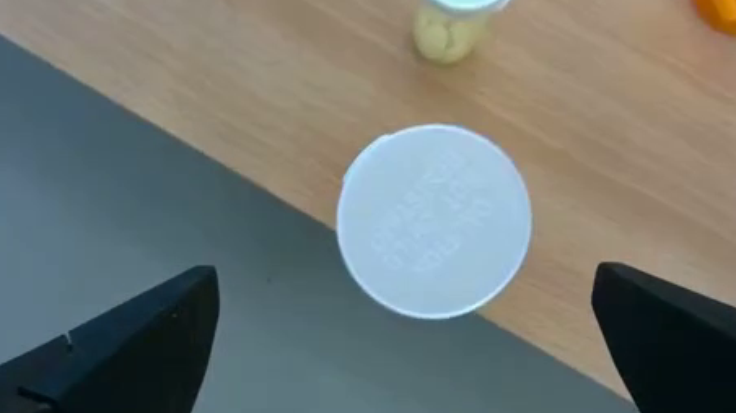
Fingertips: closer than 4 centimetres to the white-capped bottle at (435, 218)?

Yes

